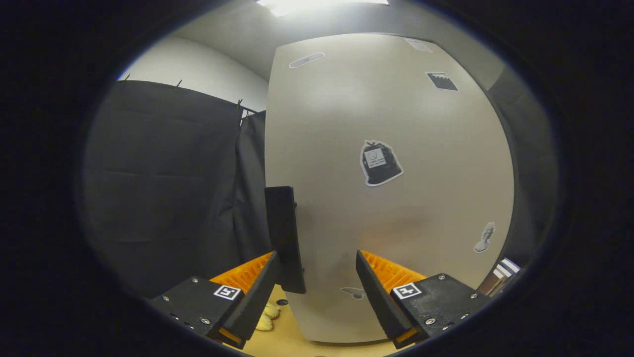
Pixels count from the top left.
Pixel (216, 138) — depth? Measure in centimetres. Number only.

81

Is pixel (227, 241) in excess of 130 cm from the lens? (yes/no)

No.

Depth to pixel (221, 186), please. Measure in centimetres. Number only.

83

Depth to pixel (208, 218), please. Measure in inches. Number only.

28

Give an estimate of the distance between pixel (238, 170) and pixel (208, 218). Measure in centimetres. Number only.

39

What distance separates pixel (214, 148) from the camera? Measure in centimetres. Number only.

80

